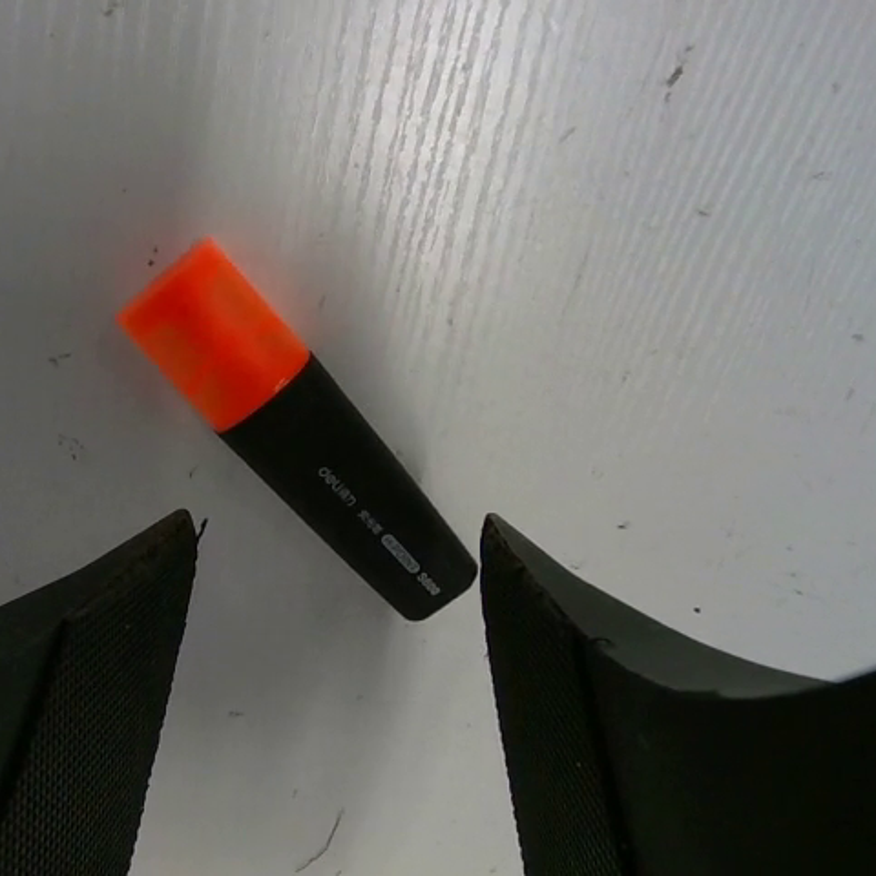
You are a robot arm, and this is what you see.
Tell me the along-axis distance from the gripper's tips to the orange highlighter at column 300, row 429. Give it in cm.
Answer: 2.0 centimeters
Please check if the fingers are aligned to the orange highlighter at column 300, row 429 within 3 centimeters.
1: No
2: Yes
Answer: 2
